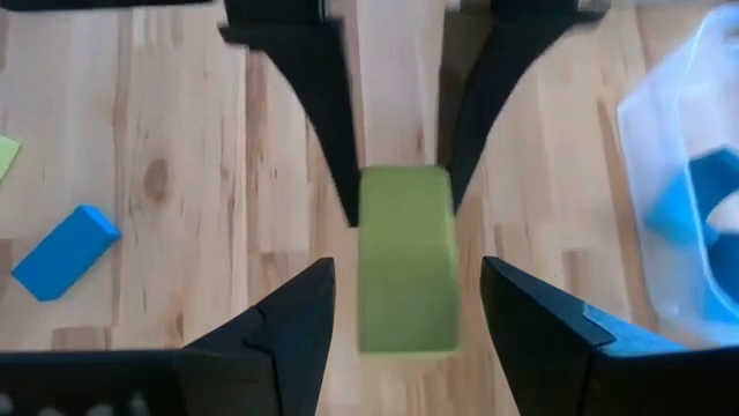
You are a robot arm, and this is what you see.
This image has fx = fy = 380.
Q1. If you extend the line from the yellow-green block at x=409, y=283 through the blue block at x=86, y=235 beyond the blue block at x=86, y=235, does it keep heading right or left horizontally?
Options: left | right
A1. left

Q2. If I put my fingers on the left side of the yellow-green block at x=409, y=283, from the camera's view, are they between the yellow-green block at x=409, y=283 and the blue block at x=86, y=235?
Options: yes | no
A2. yes

